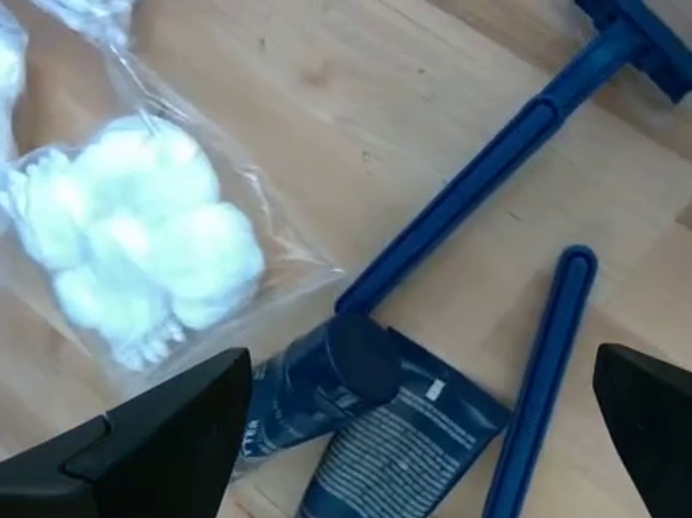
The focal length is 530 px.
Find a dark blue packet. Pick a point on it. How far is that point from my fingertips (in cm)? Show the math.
Where the fingertips would meet: pixel (437, 375), depth ≈ 10.9 cm
Dark blue packet: pixel (405, 451), depth ≈ 16.3 cm
Forward = object depth - fingertip depth = 16.3 - 10.9 = 5.4 cm
Right of the fingertips ≈ -0.5 cm
Down from the fingertips ≈ 3.3 cm
Total distance = sqrt(forward^2 + right^2 + down^2) = sqrt(5.4^2 + (-0.5)^2 + 3.3^2) = 6.3 cm
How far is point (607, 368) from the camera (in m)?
0.10
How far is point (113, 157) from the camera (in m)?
0.16
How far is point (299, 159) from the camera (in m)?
0.17
